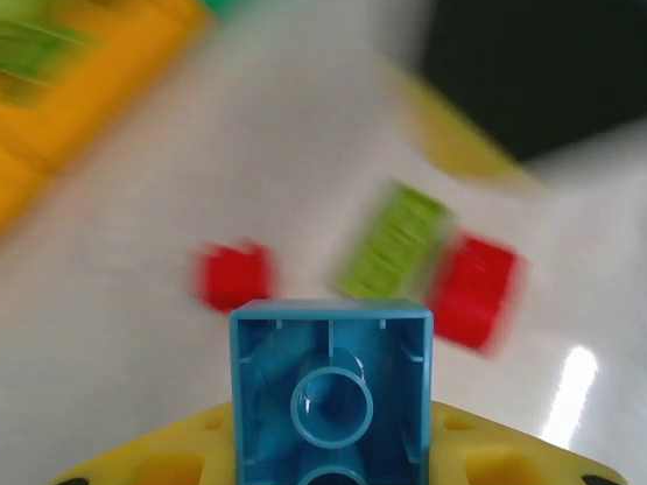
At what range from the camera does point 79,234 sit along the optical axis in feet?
0.786

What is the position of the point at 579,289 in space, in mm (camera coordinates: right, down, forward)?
(126, 23, 220)

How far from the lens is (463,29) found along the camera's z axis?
0.075m

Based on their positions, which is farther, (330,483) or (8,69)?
(8,69)

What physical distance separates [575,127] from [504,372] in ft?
0.526

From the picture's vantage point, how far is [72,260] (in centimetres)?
23.4

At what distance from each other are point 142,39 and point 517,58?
22.6cm

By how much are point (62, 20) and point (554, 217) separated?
32.0 cm

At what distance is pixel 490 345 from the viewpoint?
0.203 meters

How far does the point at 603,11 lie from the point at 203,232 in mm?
204

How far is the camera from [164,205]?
0.804 ft

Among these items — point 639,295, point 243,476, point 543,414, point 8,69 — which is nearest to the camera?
point 243,476

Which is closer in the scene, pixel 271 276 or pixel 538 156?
pixel 538 156

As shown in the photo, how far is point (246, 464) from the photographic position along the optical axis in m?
0.069

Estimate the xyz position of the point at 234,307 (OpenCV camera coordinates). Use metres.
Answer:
(-0.040, 0.030, 0.208)

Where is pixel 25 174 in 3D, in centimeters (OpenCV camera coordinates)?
(-14.1, -3.2, 21.6)

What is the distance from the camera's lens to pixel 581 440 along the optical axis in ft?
0.635

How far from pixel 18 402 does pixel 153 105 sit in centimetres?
17.2

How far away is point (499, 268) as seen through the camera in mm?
204

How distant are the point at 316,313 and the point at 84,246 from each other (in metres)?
0.210

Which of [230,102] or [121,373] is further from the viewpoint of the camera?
[230,102]

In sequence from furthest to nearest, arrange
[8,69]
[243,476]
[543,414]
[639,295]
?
[8,69] → [639,295] → [543,414] → [243,476]

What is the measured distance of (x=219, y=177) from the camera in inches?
9.87
